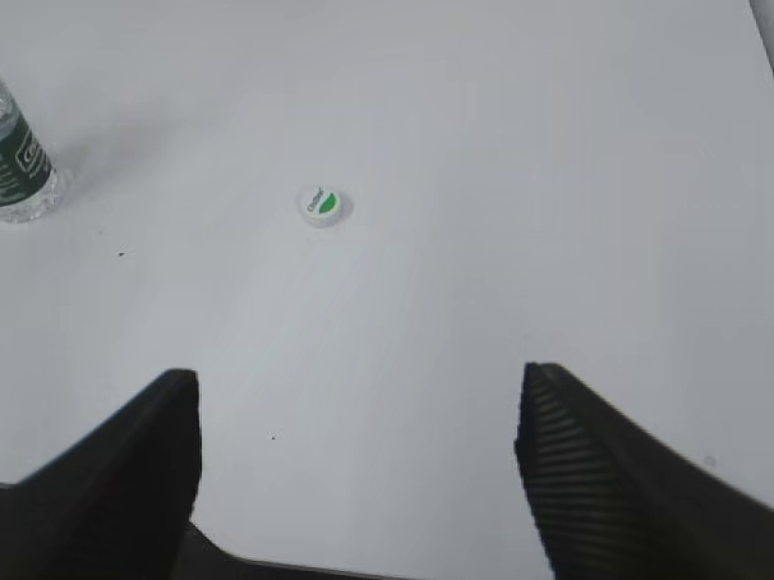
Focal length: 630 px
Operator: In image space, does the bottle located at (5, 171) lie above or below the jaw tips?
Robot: Above
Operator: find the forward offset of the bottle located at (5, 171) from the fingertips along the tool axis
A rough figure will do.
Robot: 0.31 meters
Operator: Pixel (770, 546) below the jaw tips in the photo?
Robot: Yes
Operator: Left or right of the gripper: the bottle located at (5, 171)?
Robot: Left
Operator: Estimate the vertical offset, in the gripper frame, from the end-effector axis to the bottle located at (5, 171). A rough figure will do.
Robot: 0.03 meters down
